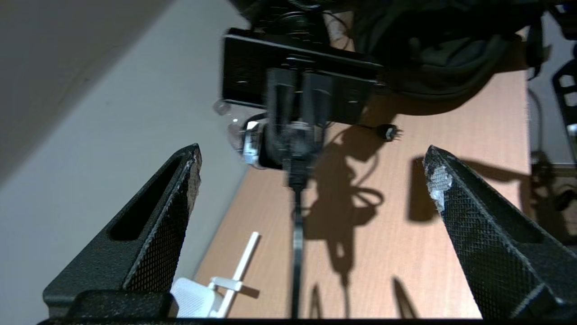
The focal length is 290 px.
> Identify the one closer to the camera: point (414, 149) or point (431, 227).
Point (431, 227)
> How far is it from point (505, 110) over to point (499, 153)?
87mm
> Checking: how far is point (499, 153) from my camera right now?
448mm
